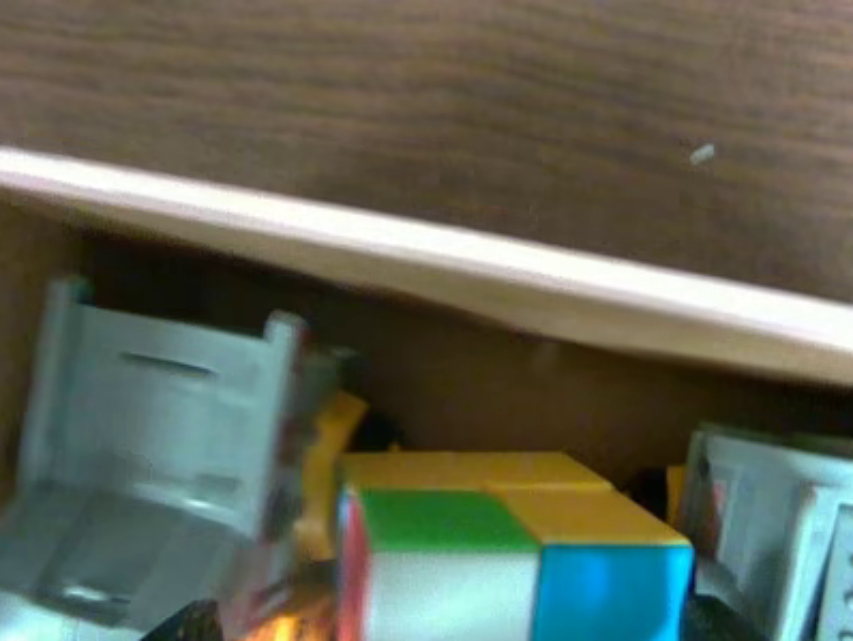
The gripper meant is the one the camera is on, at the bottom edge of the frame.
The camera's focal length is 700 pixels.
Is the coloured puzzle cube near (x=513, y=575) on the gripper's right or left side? right
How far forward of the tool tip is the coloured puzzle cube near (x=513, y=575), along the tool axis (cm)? 0.6
